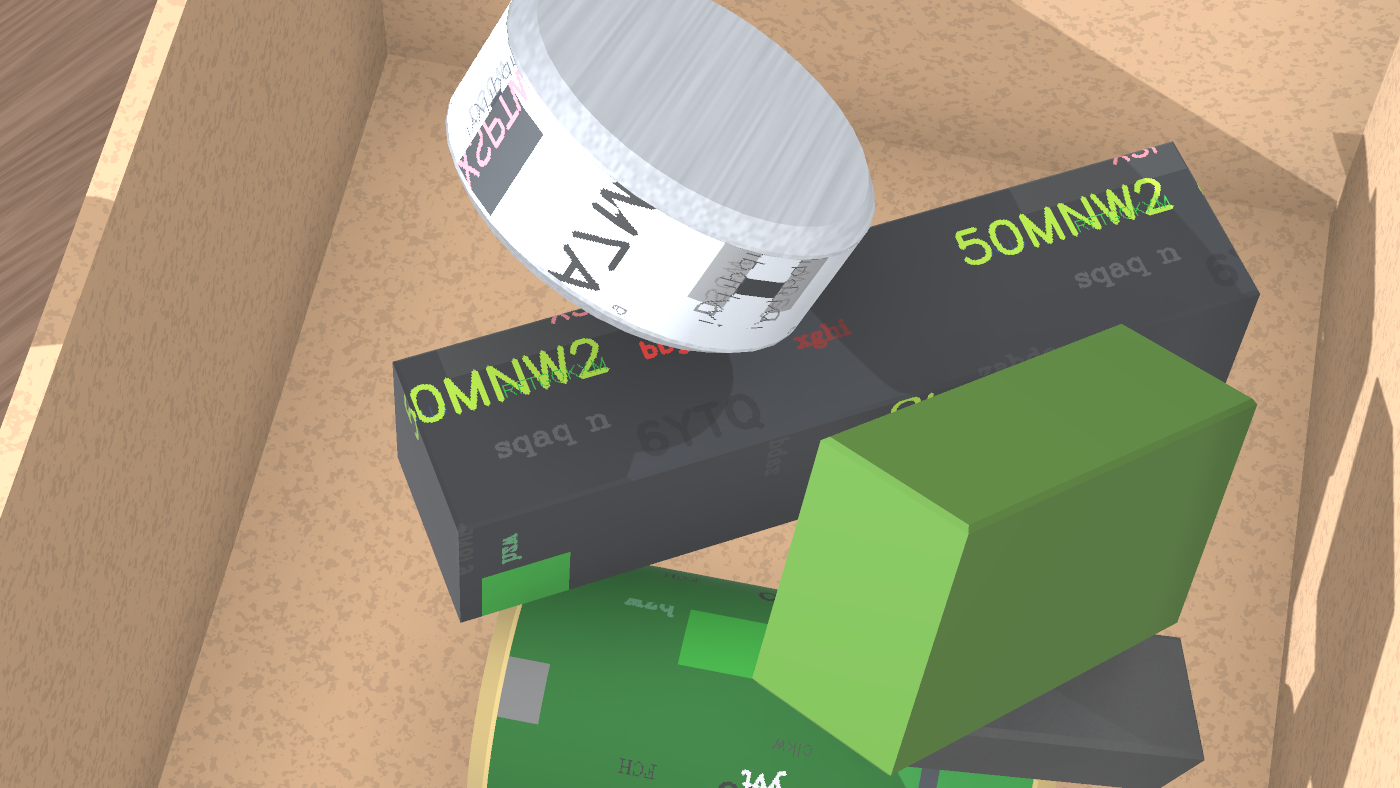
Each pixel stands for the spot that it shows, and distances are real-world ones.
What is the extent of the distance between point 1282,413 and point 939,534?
242mm

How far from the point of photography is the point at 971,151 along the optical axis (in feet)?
2.511

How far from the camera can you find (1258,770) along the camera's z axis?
68.3 cm

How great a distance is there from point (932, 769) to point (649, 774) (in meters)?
0.059

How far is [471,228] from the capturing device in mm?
753

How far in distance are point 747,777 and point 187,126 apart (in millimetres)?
176

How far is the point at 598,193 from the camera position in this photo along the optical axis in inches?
22.08

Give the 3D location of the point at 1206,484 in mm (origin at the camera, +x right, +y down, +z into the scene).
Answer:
(99, 18, 579)

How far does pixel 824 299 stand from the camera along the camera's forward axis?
0.625 meters

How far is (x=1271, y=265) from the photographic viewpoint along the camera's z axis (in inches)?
29.65

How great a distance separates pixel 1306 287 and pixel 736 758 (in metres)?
0.224

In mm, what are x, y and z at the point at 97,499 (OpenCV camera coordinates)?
(-118, 21, 580)

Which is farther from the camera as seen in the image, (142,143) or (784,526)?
(784,526)

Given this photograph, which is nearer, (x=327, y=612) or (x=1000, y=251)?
(x=1000, y=251)

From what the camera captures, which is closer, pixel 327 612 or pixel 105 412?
pixel 105 412

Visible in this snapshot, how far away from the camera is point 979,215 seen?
0.640 m

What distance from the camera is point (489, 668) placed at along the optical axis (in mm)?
623

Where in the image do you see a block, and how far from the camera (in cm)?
(998,542), 52.0 cm
